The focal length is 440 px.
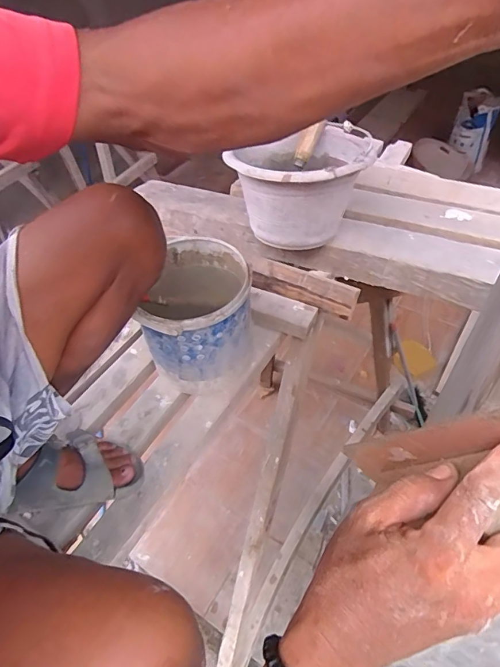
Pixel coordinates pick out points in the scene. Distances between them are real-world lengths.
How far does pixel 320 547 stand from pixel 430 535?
163.4cm

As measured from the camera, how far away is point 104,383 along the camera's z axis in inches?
29.33

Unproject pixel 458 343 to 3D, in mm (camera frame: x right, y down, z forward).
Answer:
(1068, 51, 2273)

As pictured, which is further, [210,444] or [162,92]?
[210,444]

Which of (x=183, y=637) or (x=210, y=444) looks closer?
(x=183, y=637)

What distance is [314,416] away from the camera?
6.716 feet

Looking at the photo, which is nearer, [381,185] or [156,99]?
[156,99]

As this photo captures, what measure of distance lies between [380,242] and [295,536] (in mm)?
991

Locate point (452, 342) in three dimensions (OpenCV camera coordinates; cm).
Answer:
(105.5, 4.6, 231.4)

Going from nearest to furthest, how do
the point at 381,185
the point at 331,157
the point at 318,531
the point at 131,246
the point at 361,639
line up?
the point at 361,639 → the point at 131,246 → the point at 331,157 → the point at 381,185 → the point at 318,531

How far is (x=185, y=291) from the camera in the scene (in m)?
0.690

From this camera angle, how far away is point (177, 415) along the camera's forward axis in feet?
2.327

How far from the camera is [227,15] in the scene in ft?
0.756

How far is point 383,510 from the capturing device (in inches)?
9.86

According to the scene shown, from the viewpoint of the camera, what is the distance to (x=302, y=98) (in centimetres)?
23.1

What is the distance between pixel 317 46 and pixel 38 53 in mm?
158

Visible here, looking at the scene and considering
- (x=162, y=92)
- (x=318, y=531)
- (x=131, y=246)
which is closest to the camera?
(x=162, y=92)

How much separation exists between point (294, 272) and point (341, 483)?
4.488ft

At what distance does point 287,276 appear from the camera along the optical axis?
2.589ft

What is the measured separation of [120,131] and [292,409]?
0.676m

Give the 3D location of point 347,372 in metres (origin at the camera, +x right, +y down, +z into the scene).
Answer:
(0.475, 0.189, 2.167)

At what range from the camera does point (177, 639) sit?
263 mm

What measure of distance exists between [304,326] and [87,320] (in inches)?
15.32
